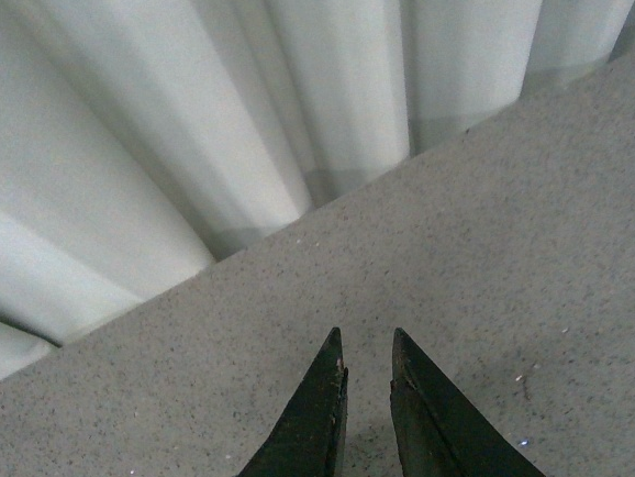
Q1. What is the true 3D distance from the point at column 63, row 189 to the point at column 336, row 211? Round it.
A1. approximately 23cm

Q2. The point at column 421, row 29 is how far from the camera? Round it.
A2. approximately 39cm

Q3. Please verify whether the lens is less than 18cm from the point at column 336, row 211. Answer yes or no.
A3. no

